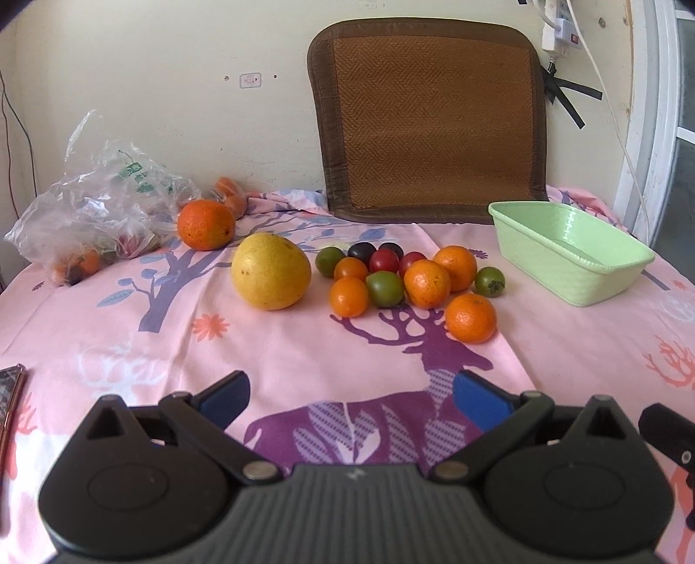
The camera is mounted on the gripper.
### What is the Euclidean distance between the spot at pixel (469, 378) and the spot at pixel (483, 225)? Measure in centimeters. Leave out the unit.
35.8

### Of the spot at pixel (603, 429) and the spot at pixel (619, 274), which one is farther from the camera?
spot at pixel (619, 274)

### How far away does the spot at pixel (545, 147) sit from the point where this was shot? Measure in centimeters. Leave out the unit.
45.5

